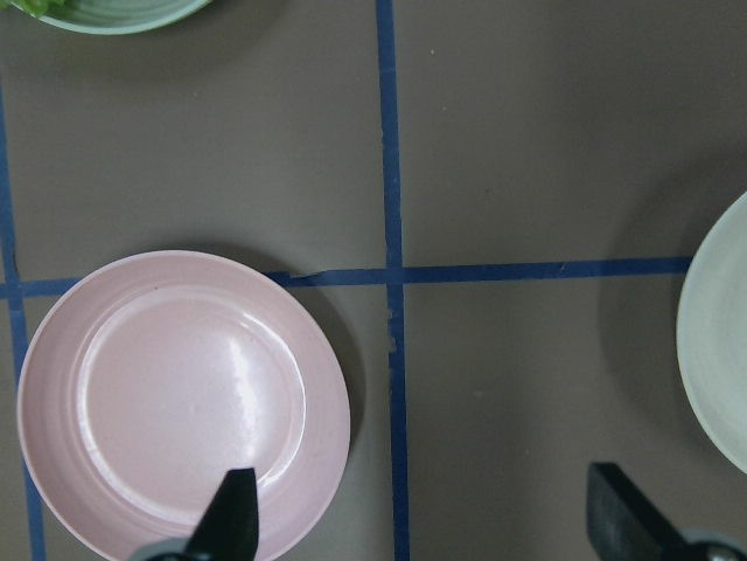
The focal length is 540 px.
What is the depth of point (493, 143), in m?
0.322
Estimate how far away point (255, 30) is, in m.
0.321
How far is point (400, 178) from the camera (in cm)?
32.6
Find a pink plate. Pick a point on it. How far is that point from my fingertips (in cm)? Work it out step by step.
Where the fingertips would meet: pixel (418, 477), depth ≈ 16.0 cm
Pink plate: pixel (177, 371), depth ≈ 34.1 cm
Ahead = object depth − fingertip depth = 34.1 − 16.0 = 18.1 cm
Right of the fingertips ≈ -13.8 cm
Down from the fingertips ≈ -0.2 cm
Straight-line distance = √(ahead² + right² + down²) = √(18.1² + (-13.8)² + (-0.2)²) = 22.8 cm
